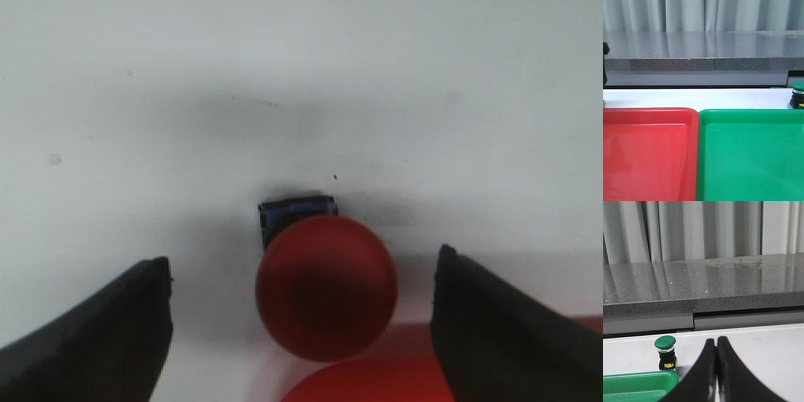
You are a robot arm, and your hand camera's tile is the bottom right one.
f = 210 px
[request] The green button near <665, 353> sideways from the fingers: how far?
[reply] 9.4 cm left.
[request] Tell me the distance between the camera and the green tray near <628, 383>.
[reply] 37.1 cm.
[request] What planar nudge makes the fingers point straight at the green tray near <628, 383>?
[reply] 15.8 cm left / 20.4 cm down.
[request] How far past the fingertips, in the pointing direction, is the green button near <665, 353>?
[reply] 21.6 cm.
